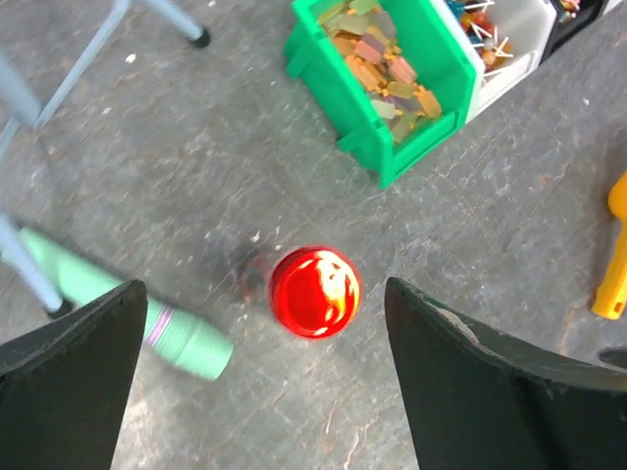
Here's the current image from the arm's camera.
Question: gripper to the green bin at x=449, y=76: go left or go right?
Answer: Right

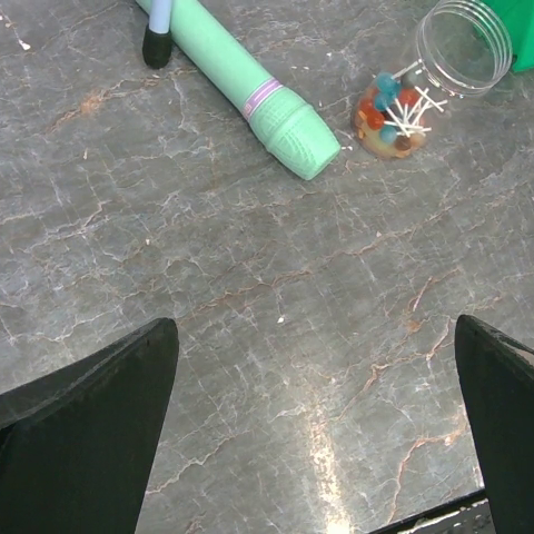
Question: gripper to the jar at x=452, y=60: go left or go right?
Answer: Right

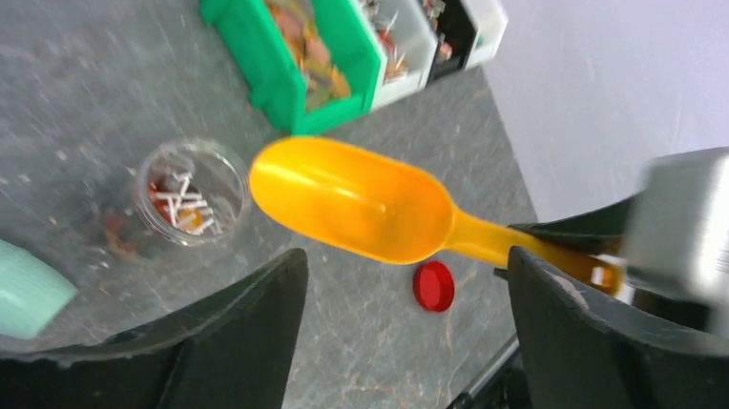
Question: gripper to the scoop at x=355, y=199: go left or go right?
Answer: Left

